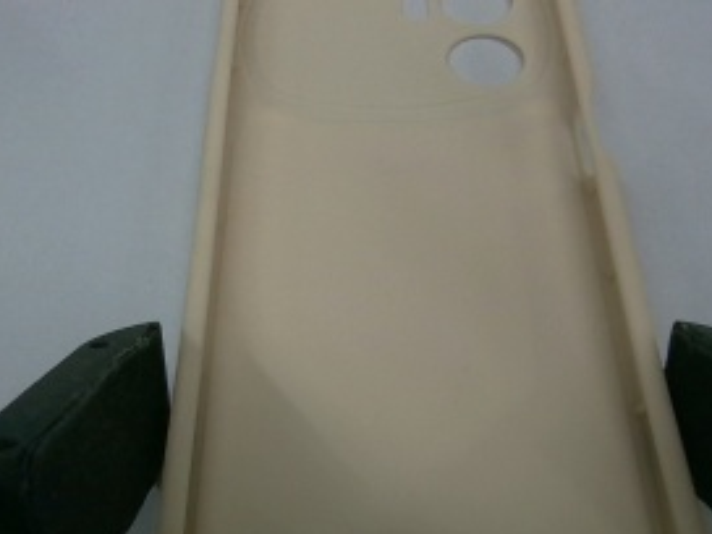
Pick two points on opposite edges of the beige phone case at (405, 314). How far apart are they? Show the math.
Real size ≈ 7.4 cm
Opposite edges: (187, 314), (647, 314)
Size in pixels = 647 - 187 = 460 px
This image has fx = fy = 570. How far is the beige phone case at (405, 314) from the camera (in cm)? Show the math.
Distance = focal length * real size / size in pixels = 570 * 7.4 / 460 = 9.2 cm
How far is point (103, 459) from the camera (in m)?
0.071
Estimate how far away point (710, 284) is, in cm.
11.0
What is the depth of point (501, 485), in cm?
8.6
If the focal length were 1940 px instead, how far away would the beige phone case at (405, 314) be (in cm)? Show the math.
Distance = focal length * real size / size in pixels = 1940 * 7.4 / 460 = 31.2 cm
